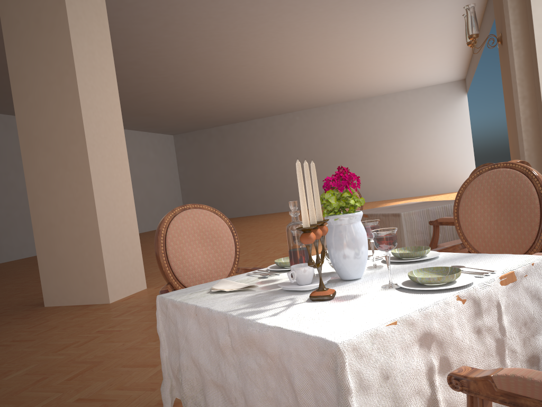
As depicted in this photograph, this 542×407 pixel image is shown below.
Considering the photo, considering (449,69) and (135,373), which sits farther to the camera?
(449,69)

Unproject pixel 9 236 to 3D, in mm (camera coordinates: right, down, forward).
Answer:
(-7061, 724, 12662)

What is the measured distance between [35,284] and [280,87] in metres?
9.36

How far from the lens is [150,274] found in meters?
6.60

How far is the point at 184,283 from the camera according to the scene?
1946 millimetres

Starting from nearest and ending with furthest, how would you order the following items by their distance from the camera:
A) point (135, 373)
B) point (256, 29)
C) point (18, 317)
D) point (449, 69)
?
point (135, 373) → point (18, 317) → point (256, 29) → point (449, 69)

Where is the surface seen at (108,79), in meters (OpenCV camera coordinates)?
(-1.83, -1.46, 5.28)

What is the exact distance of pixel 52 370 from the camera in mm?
2964

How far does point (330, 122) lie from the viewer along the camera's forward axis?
61.3 ft

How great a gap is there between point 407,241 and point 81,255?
11.3 ft

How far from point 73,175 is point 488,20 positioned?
836 cm

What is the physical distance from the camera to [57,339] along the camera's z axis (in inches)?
146

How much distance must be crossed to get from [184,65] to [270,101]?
5.92 m

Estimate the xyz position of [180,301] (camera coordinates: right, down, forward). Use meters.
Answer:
(-0.24, 0.25, 1.26)

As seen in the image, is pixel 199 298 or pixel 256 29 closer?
pixel 199 298

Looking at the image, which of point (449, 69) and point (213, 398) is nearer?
point (213, 398)

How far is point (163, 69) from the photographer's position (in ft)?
35.1

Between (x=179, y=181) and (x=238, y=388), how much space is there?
20594mm

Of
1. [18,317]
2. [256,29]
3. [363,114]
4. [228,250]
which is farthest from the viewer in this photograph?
[363,114]

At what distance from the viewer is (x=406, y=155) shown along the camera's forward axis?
58.4 feet

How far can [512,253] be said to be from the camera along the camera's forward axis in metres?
1.79

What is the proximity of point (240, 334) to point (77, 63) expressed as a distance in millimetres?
4645

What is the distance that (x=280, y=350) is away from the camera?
897 millimetres
